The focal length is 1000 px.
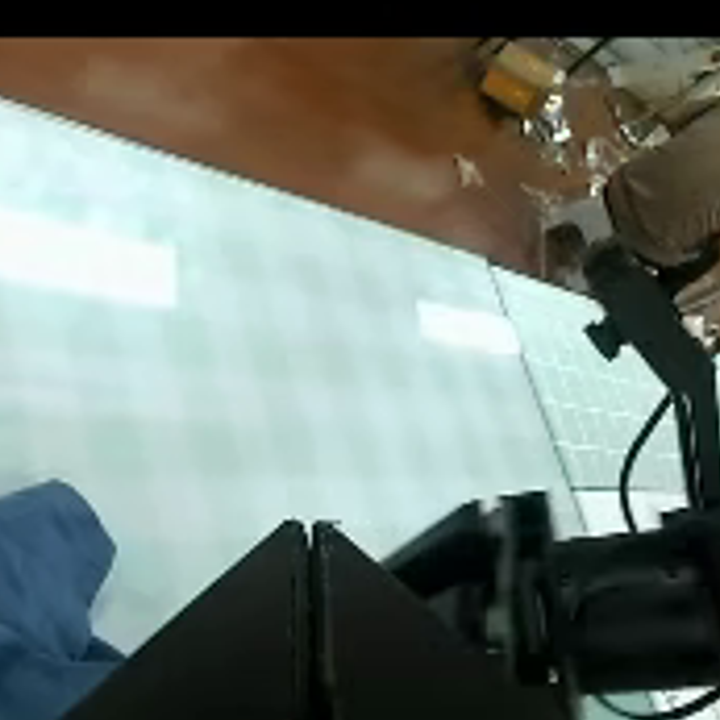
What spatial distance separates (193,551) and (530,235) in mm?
3386

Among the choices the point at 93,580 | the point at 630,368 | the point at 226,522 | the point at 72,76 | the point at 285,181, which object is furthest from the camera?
the point at 285,181

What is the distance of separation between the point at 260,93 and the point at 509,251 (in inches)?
47.21

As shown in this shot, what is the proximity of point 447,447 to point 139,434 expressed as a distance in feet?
1.096

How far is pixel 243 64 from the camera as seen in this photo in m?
2.806

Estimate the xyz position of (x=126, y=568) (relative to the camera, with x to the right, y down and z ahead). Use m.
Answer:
(-0.127, 0.113, 0.536)

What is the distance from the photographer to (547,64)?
420.8 cm

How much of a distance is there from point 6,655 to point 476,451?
1.722ft

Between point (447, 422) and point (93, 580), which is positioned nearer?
point (93, 580)

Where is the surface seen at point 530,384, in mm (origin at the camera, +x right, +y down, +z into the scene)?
(174, 26, 1031)

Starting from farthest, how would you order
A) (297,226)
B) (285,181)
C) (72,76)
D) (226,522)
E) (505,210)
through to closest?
1. (505,210)
2. (285,181)
3. (72,76)
4. (297,226)
5. (226,522)

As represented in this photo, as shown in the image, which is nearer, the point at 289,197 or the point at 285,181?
the point at 289,197

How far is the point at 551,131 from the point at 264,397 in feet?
12.817

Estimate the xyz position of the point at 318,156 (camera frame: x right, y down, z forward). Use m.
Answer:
(-0.120, -0.585, 2.891)

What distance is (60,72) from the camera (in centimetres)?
220.0

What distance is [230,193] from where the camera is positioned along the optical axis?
77.5cm

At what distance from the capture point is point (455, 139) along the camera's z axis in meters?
3.710

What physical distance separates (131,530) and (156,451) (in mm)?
58

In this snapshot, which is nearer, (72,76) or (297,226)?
(297,226)

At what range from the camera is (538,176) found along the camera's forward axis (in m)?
4.196

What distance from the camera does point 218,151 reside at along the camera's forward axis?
8.264 feet

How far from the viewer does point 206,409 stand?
0.642m

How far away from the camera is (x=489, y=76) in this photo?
414.3cm
